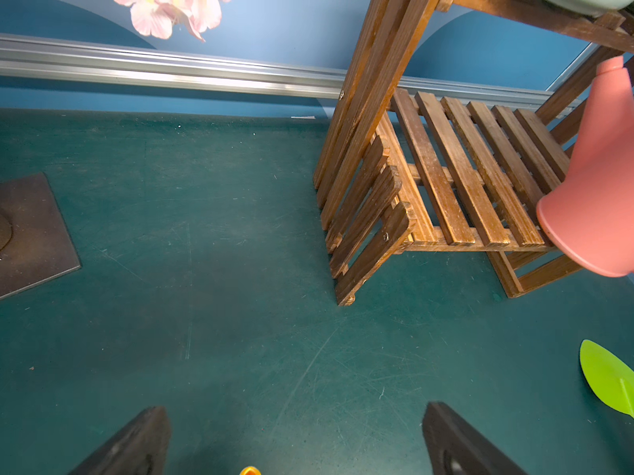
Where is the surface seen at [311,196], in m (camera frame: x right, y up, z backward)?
(-0.010, 0.056, -0.412)

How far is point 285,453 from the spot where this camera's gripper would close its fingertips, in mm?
212

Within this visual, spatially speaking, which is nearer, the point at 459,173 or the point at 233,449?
the point at 233,449

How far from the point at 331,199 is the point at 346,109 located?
0.10 metres

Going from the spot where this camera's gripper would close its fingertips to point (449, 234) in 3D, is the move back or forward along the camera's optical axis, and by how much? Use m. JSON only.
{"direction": "forward", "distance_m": 0.146}

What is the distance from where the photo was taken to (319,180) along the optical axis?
41.2 cm

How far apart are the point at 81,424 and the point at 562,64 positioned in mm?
986

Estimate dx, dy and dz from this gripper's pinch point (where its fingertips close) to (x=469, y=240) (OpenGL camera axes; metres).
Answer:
(0.138, 0.052, -0.149)

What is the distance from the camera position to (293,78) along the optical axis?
0.42 meters

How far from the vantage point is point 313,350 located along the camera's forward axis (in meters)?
0.30

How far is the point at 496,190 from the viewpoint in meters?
0.29

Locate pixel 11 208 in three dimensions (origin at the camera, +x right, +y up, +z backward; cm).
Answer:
(-34.1, 3.1, -27.4)

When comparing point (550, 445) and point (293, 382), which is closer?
point (293, 382)

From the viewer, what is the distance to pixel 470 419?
12.62 inches

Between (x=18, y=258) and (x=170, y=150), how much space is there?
21.0 cm

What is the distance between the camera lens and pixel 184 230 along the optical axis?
1.065ft

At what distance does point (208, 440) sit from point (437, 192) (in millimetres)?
305

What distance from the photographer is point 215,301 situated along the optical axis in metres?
0.29

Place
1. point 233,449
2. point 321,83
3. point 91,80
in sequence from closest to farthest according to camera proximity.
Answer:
point 233,449 < point 91,80 < point 321,83

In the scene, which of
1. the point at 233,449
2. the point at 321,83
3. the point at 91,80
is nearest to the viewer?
the point at 233,449

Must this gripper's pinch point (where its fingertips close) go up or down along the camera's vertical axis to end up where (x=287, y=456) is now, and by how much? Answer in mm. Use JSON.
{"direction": "down", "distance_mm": 144}

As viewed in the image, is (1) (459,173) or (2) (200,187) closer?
(1) (459,173)

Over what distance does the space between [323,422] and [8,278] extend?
349 millimetres

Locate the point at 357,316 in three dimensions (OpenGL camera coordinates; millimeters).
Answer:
(51, -95, -340)

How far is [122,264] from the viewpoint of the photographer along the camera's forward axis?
28.4 cm

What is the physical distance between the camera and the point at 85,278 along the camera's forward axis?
0.874ft

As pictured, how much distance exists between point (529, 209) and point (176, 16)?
353mm
